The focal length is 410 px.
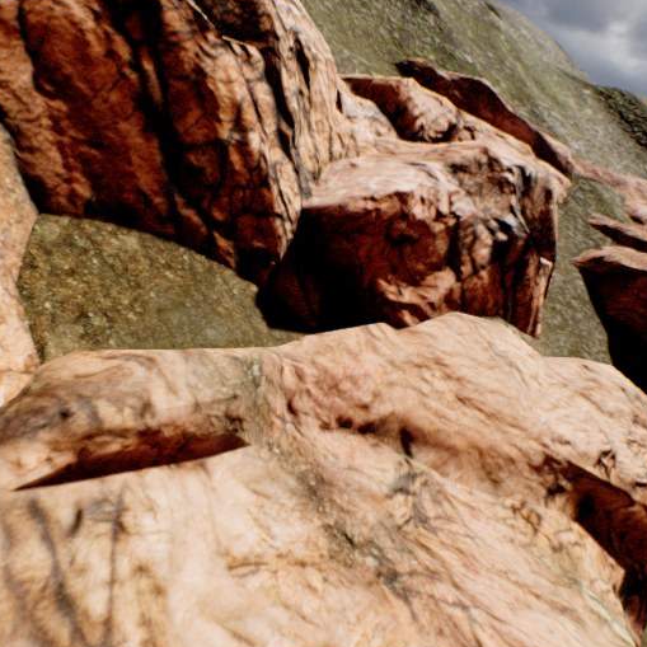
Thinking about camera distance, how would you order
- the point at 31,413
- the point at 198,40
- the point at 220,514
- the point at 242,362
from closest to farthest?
the point at 31,413 → the point at 220,514 → the point at 242,362 → the point at 198,40

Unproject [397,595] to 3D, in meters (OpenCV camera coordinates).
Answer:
(1.60, 6.05, 8.98)

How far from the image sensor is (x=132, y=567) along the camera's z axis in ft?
25.3

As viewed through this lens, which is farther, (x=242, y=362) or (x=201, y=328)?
(x=201, y=328)

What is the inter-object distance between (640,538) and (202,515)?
48.2ft

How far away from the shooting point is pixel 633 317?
28198mm

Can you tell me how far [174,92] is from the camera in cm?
1404

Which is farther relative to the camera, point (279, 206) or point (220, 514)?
point (279, 206)

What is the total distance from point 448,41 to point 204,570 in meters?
50.4

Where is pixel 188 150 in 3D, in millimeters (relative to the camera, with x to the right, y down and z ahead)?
(-4878, -6169, 14460)

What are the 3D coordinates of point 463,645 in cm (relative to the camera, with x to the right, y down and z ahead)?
(281, 655, 829)

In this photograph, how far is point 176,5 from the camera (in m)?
13.9

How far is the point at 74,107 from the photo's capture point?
13117mm

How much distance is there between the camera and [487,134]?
30455 mm

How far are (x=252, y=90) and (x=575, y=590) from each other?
1919 centimetres

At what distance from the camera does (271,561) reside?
8.97 m

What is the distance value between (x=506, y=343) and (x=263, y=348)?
1029 centimetres

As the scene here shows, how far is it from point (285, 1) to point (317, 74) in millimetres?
2938

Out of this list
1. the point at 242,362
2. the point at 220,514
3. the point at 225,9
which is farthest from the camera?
the point at 225,9

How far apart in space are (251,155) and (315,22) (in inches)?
887

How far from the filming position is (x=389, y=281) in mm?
16927

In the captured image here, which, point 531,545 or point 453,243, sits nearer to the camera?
point 531,545

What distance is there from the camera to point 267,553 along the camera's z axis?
9.09 metres
